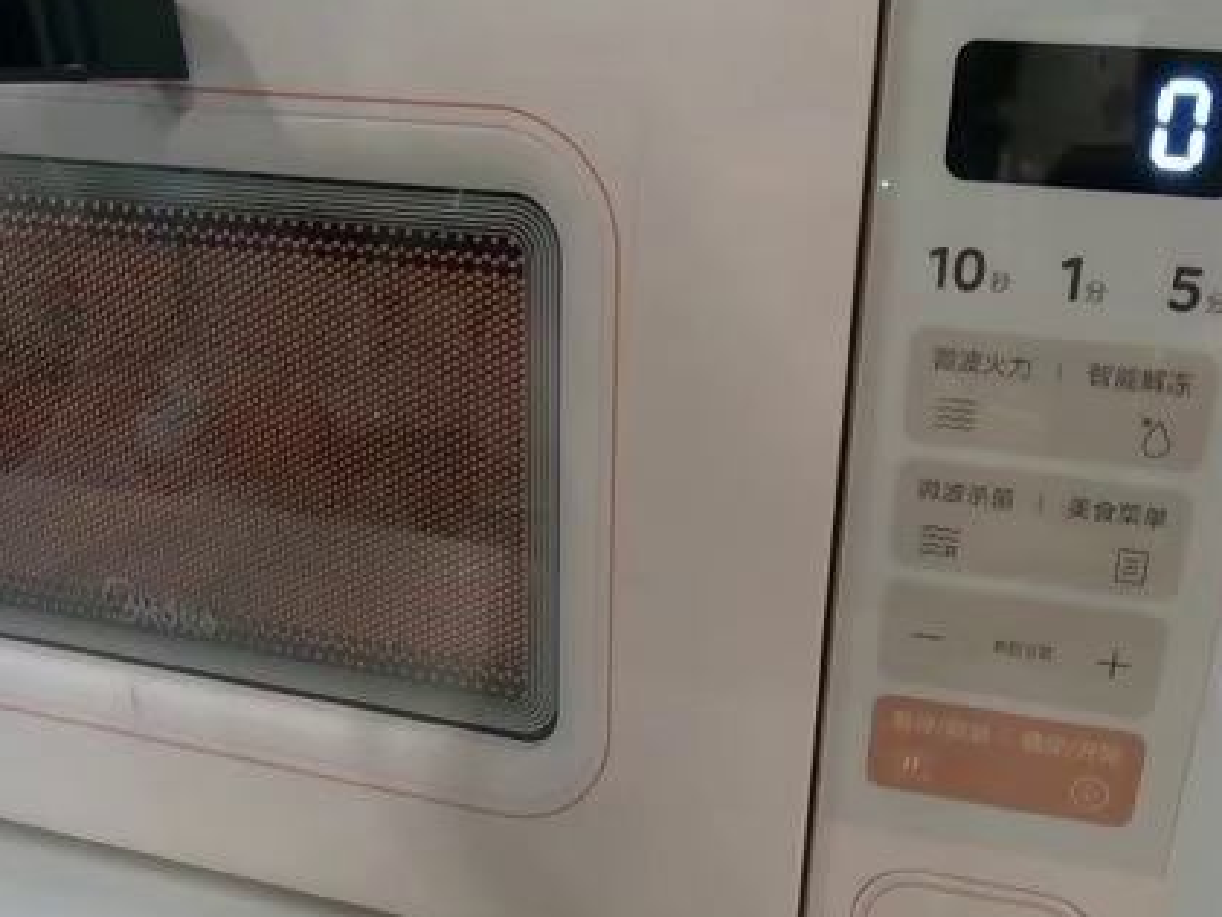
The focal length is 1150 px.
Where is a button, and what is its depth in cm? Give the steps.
Position in the image: (994, 645)
Edge pixels: (884, 628), (1162, 669)
Size in pixels = sqrt((1162 - 884)**2 + (669 - 628)**2) = 281 px
Physical size ~ 5.7 cm
Distance from the camera = focal length * physical size / size in pixels = 1150 * 5.7 / 281 = 23.3 cm
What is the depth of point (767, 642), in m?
0.252
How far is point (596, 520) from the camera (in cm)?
25.5
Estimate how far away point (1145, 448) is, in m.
0.218
